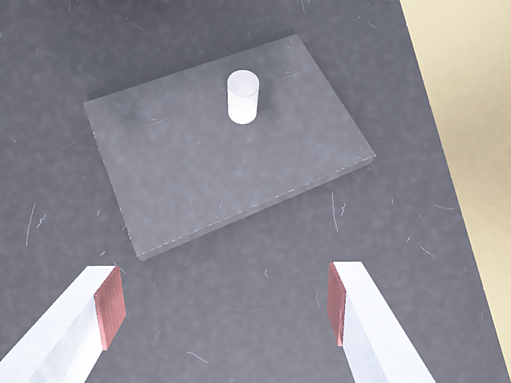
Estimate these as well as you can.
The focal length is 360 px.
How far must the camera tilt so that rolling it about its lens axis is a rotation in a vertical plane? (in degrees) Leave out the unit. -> 68
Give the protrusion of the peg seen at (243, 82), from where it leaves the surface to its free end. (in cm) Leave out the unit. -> 3.6
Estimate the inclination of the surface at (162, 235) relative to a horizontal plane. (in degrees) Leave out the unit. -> 0
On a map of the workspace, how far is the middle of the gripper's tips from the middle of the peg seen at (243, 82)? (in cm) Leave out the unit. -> 15.4
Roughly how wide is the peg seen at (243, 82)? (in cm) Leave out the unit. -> 2.3
